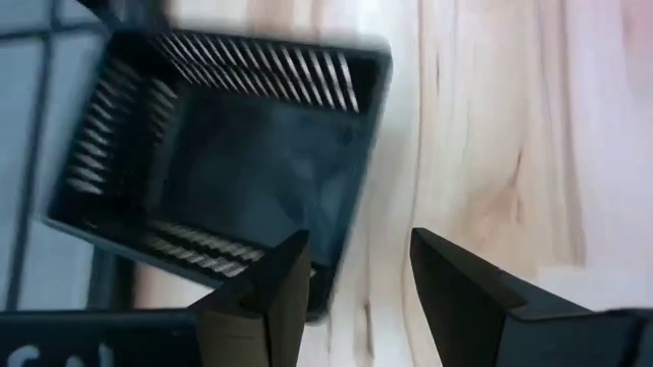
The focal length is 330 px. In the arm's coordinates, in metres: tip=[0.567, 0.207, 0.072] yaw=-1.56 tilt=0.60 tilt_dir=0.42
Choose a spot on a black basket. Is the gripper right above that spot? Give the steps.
Black basket: at (222, 139)
Where the gripper would land: (383, 247)
Error right in the image: about -0.096 m
Error up in the image: about 0.067 m
Image right, in the arm's axes = (cos(yaw), sin(yaw)) = (cos(-1.56), sin(-1.56)) = (0.011, -1.000)
Image up, in the arm's axes = (-sin(yaw), cos(yaw)) = (1.000, 0.011)
Move = error right * image right + error up * image up = -0.096 * (0.011, -1.000) + 0.067 * (1.000, 0.011) = (0.066, 0.097) m
Goal = tip + move = (0.567, 0.207) + (0.066, 0.097) = (0.633, 0.304) m
Distance to move = sqrt(0.066^2 + 0.097^2) = 0.117 m
Lined up (within 0.02 m)? 0.117 >= 0.02, so no
